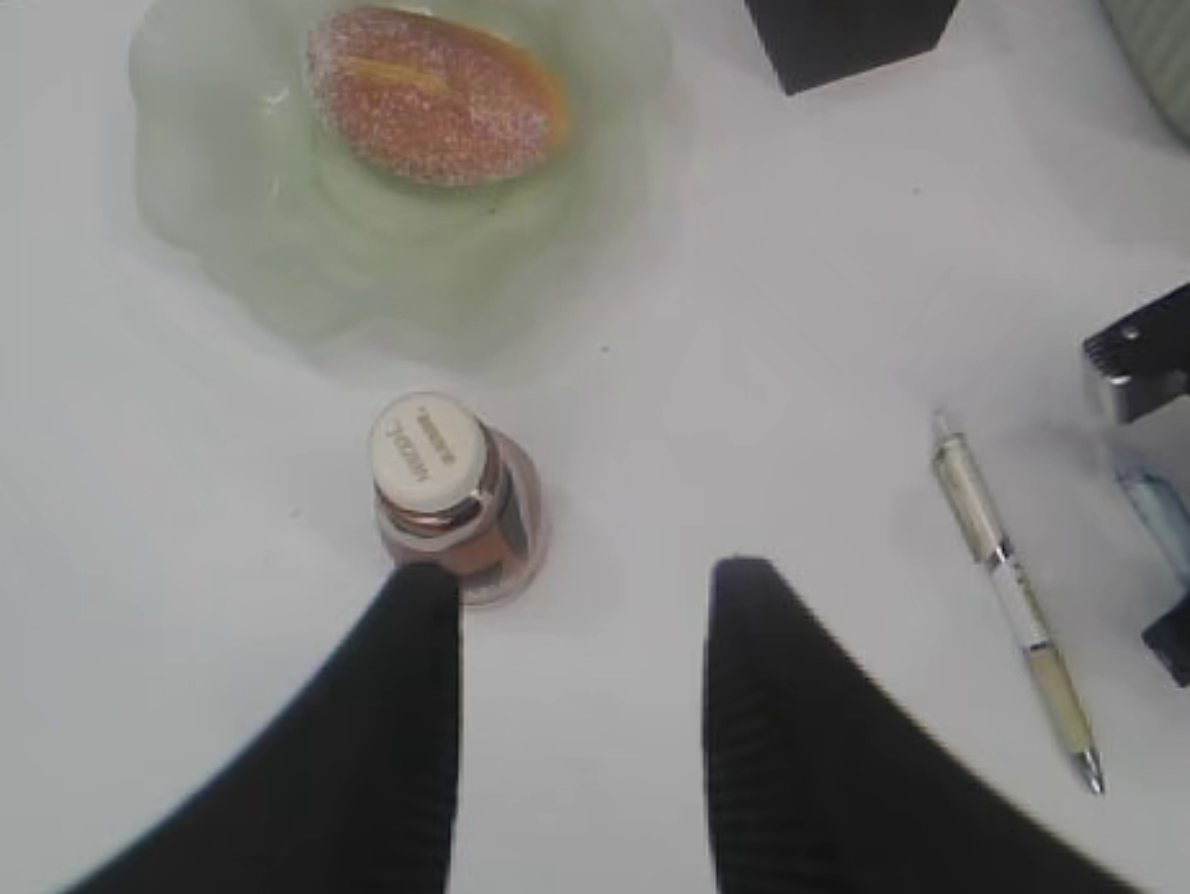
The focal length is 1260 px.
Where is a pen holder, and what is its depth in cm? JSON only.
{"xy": [840, 11], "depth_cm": 50.1}
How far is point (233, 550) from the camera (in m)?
0.504
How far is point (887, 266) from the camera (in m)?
0.533
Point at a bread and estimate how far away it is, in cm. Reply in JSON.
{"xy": [439, 101], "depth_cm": 49.7}
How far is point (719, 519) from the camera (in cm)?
50.2
